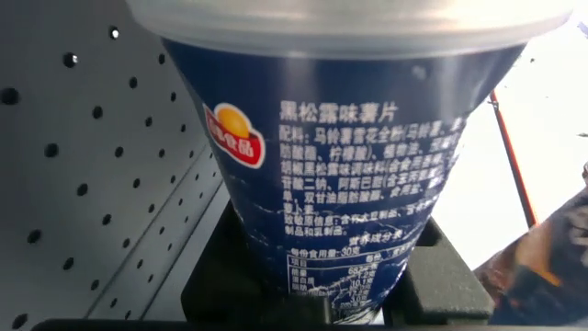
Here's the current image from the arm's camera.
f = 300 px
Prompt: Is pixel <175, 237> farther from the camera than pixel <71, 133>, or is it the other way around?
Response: Pixel <175, 237>

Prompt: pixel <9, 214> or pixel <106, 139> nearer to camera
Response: Pixel <9, 214>

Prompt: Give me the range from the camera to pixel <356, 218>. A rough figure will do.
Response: About 0.05m

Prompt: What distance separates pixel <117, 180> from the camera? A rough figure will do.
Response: About 0.15m

